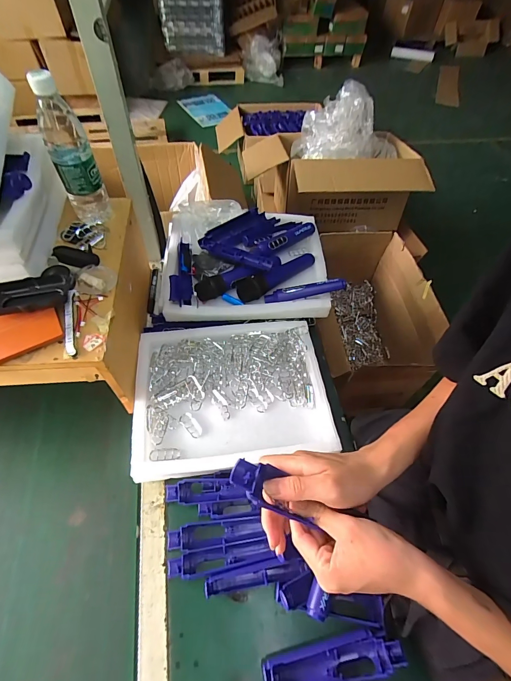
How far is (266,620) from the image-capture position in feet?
1.626

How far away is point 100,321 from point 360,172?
119.1 centimetres

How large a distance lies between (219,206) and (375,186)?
0.750m

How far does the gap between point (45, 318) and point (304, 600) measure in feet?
1.826

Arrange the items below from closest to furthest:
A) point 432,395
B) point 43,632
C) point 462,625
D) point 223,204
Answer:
point 462,625 → point 432,395 → point 43,632 → point 223,204

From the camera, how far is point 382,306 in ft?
4.232

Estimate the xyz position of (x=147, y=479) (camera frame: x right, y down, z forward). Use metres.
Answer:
(-0.181, 0.232, 0.567)

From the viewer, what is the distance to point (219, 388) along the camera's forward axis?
65.6 centimetres

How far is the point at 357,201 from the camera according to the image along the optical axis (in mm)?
1482

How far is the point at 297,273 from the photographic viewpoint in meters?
0.760

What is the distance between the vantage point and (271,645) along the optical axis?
484 millimetres

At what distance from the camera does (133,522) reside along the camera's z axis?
569mm

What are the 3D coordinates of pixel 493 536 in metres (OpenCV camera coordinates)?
(0.216, 0.178, 0.308)

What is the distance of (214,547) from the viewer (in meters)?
0.535

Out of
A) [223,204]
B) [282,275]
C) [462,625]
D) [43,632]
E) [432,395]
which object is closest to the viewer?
[462,625]

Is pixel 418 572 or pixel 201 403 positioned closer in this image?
pixel 418 572

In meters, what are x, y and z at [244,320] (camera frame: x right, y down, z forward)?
(-0.023, -0.044, 0.736)

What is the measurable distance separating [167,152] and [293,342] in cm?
98.1

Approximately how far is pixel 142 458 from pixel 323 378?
0.371 metres

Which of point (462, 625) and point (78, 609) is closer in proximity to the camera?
point (462, 625)

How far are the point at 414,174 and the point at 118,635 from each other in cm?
153.8

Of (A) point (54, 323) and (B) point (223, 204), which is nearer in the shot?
(A) point (54, 323)

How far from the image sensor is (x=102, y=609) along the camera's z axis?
0.501m
